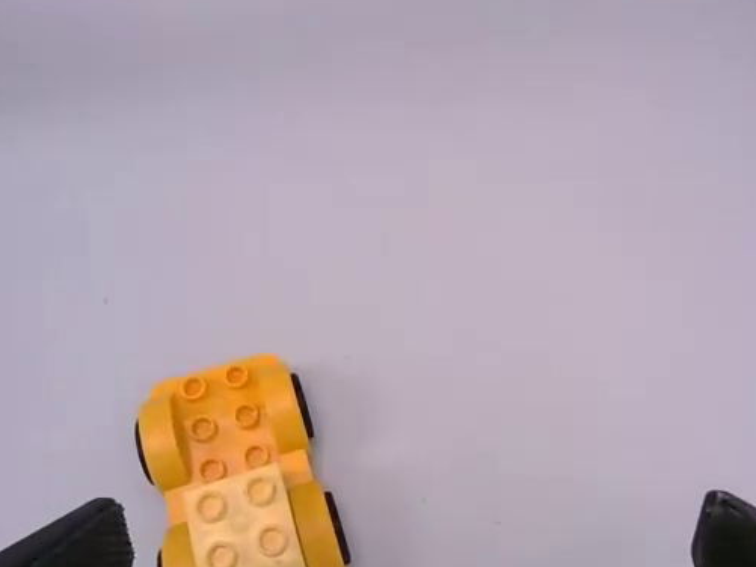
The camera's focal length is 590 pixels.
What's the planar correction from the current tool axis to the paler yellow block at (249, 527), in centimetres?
Shift 5.0 cm left and 6.9 cm down.

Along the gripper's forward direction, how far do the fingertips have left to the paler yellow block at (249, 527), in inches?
Something like 2.6 in.

